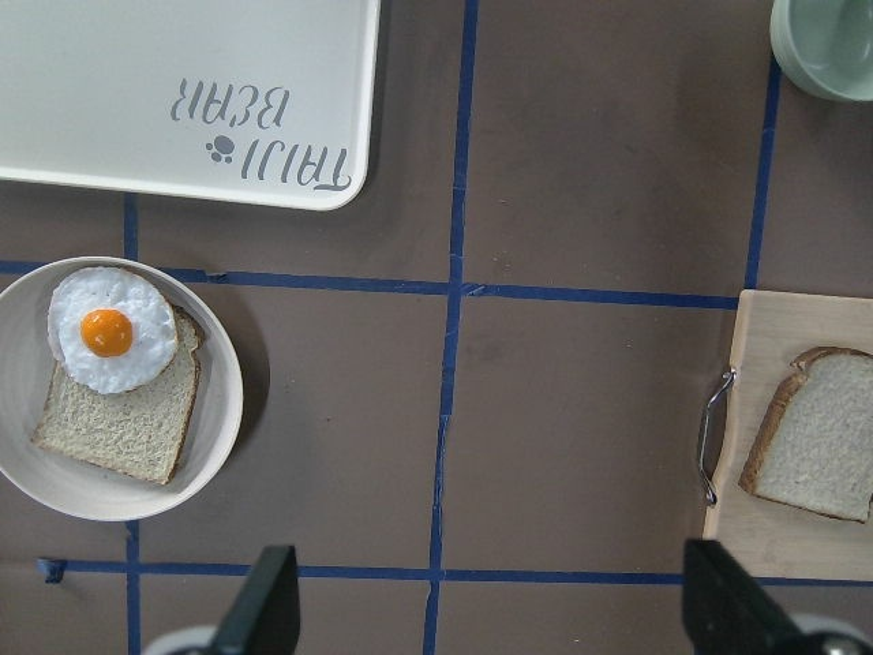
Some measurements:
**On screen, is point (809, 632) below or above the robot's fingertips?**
below

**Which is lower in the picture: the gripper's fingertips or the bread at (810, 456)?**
the gripper's fingertips

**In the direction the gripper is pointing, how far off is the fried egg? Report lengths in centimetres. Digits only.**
29

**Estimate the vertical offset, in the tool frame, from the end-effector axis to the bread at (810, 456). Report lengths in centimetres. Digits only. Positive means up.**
-8

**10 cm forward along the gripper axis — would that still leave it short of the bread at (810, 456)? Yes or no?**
yes

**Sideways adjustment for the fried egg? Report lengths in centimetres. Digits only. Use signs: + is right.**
-24

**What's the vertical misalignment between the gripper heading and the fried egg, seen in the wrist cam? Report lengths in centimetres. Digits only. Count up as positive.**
+2

